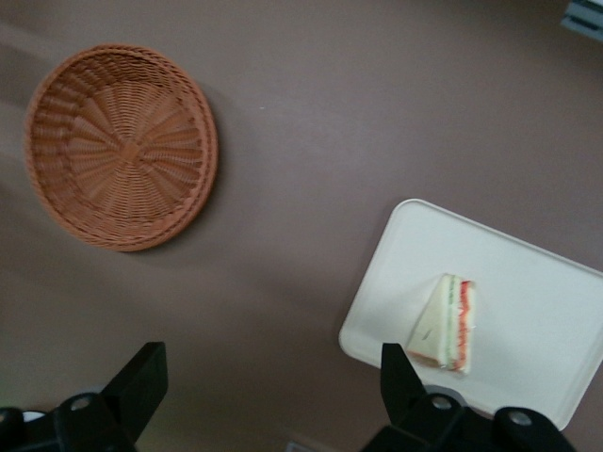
What is the depth value of the point at column 235, row 28, in metres?
0.544 m.

what depth is the point at column 367, row 56 at
Measure in metres.
0.533 m.

Distance, the point at column 72, row 386 to the point at column 140, row 298, in metres?
0.205 m.

What's the length of the vector from the point at column 576, row 420 to the point at column 140, row 371, in metres?
0.690 m.

Between the point at column 140, row 371 and the point at column 140, row 298, which is further from where the shot was taken?
The point at column 140, row 298.

depth of the point at column 72, row 386
Measure in metres.
0.623 m.

What's the as-the-crow-flies distance from the point at column 235, row 28 to the point at column 367, row 56, in metres?
0.203 m.

